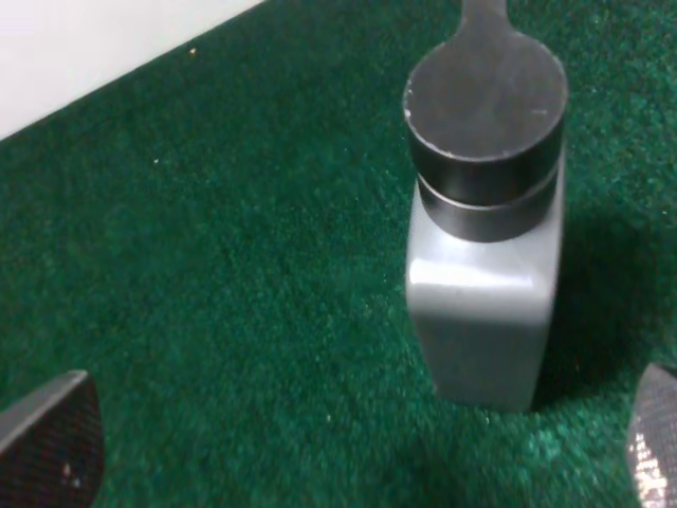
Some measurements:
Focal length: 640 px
How far into the scene is the spot at (x=591, y=78), counting from the camera (centimetres)? Tell me briefly. -> Around 33.2 cm.
Please report the distance between the lens and the spot at (x=629, y=449). [centimetres] Answer in a sentence. -> The depth is 11.2 cm.
Range to the spot at (x=253, y=55) (centimetres)? Tell me briefly. -> About 40.1 cm from the camera.
